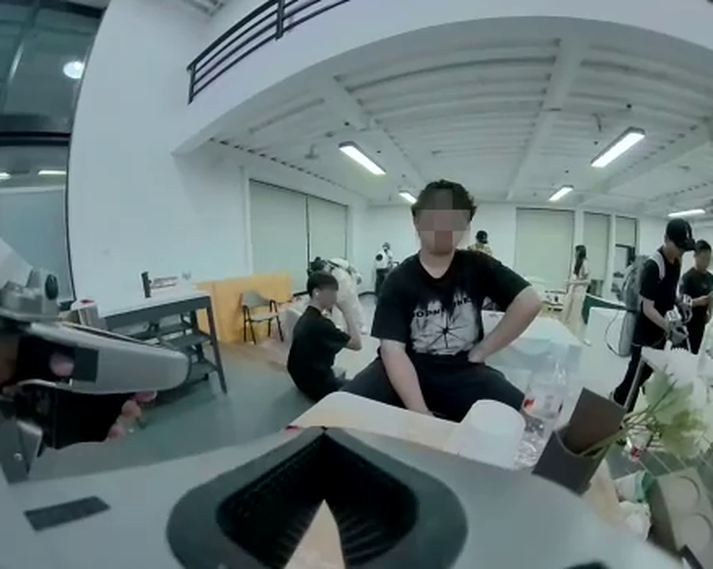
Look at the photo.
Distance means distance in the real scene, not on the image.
need distance the spot at pixel (484, 217) to the spot at pixel (368, 166)
10.3 ft or so.
Where in the image do you see the white cup, and how far from the camera (in feet)?
(508, 434), 1.0 ft
Let me check the distance from the spot at pixel (132, 178) to the spot at pixel (199, 140).
approx 2.7 ft
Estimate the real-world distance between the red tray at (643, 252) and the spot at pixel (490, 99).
There isn't a red tray in this view.
